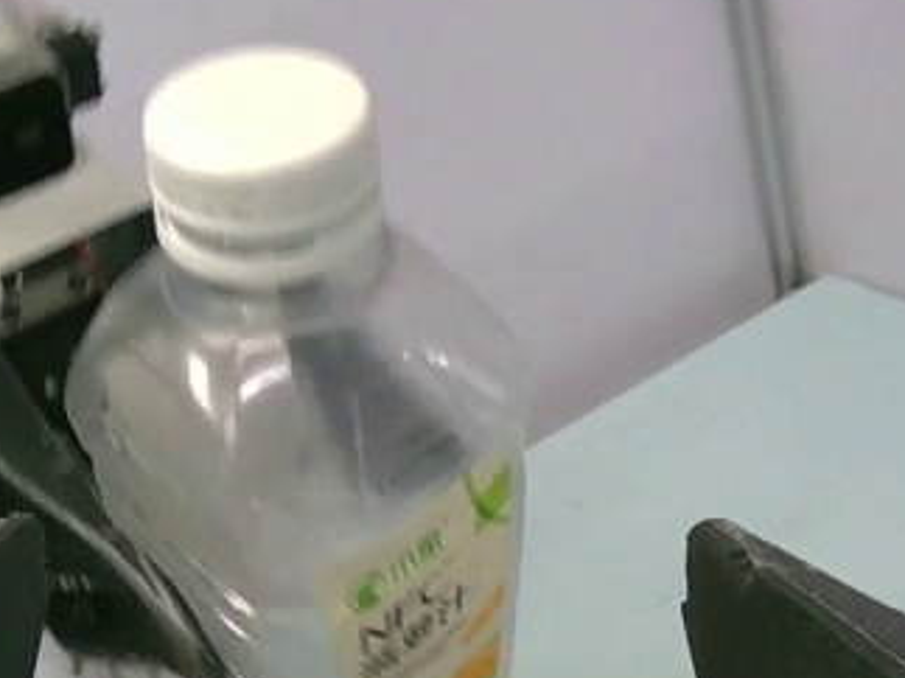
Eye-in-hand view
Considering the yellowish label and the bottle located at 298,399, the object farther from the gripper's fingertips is the yellowish label.
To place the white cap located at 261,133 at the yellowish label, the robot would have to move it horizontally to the right in the image.
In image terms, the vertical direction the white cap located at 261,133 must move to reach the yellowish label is down.
